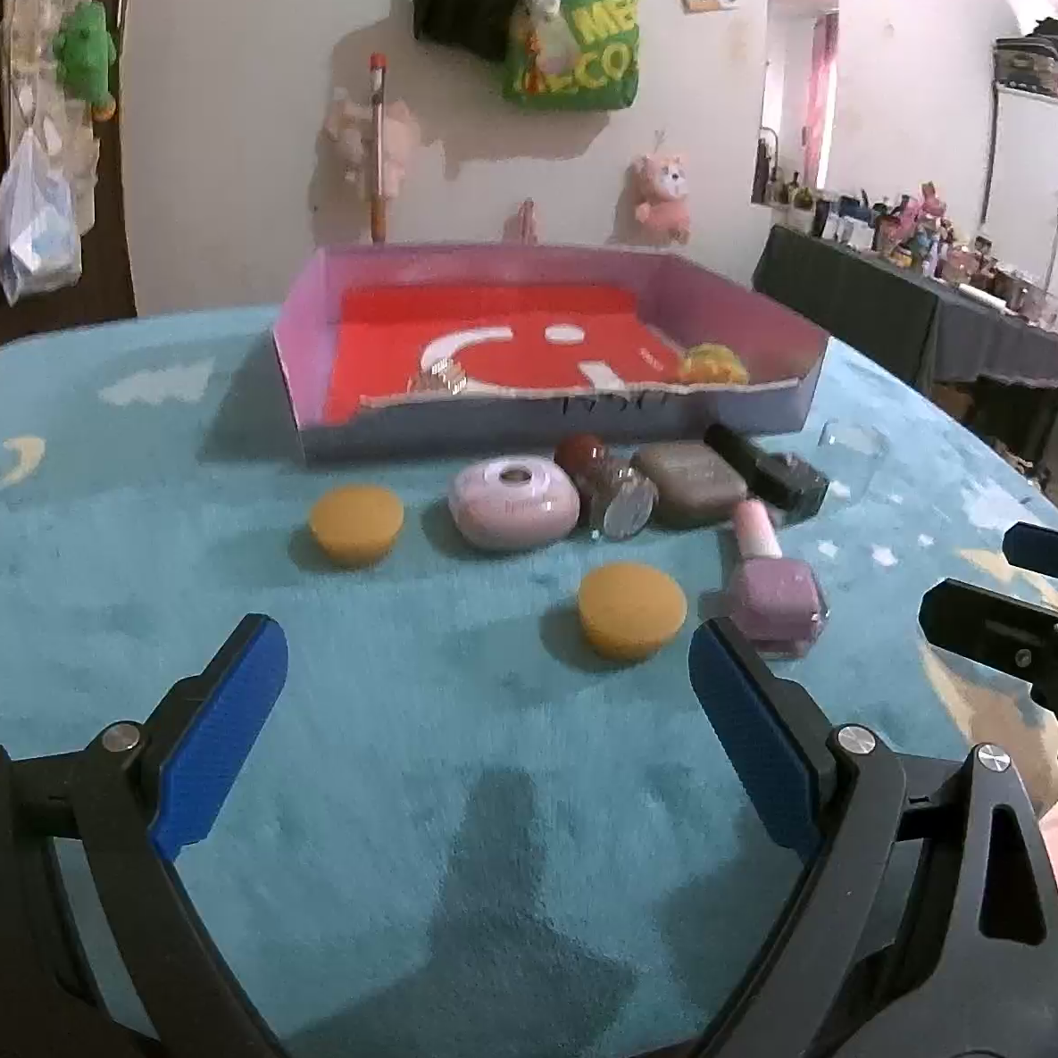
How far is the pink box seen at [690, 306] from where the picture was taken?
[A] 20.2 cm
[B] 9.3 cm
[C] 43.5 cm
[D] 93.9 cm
C

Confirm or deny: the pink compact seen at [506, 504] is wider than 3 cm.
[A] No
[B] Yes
B

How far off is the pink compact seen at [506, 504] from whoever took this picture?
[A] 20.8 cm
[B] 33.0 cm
A

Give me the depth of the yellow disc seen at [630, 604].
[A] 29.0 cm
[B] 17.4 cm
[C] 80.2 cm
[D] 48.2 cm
B

